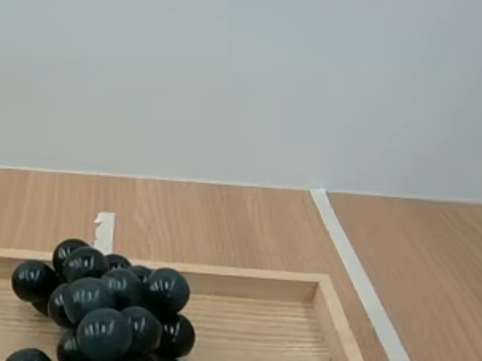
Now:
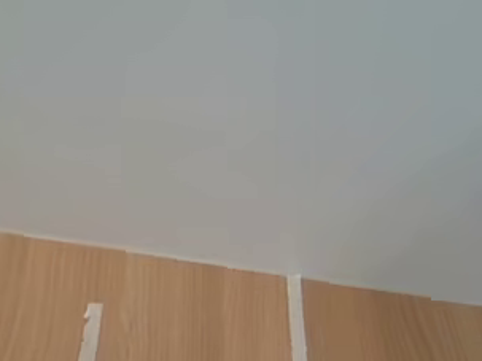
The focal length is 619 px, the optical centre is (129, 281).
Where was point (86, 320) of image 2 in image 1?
[98, 224]
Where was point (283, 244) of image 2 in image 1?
[301, 144]
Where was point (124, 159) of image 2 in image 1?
[126, 46]
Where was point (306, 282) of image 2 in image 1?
[331, 194]
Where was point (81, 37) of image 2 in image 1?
out of view
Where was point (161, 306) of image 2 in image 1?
[179, 213]
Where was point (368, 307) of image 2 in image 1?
[404, 210]
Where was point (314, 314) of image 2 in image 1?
[347, 215]
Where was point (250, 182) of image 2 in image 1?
[258, 60]
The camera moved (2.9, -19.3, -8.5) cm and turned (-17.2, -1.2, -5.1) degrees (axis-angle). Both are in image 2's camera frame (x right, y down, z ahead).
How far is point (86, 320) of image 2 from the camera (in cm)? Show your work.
Match in image 1: (98, 224)
Lens distortion: small
Without the rotation = (98, 224) rotated by (17.2, 1.2, 5.1) degrees = (124, 23)
Disparity in y = 23 - 320 = -297 px
Pixels from centre = 23 - 281 = -258 px
Depth = (focal length · move down - pixels from centre · move ahead) / disparity = (619 · (-19.3) - (-258) · (-8.5)) / (-297) = (-11946.7 - 2193) / (-297) = -14139.7 / (-297) = 47.6 cm
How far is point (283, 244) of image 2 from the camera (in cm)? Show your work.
Match in image 1: (301, 144)
Lens distortion: small
Without the rotation = (301, 144) rotated by (17.2, 1.2, 5.1) degrees = (359, -54)
Disparity in y = -54 - 244 = -298 px
Pixels from centre = -54 - 281 = -335 px
Depth = (focal length · move down - pixels from centre · move ahead) / disparity = (619 · (-19.3) - (-335) · (-8.5)) / (-298) = (-11946.7 - 2847.5) / (-298) = -14794.2 / (-298) = 49.6 cm
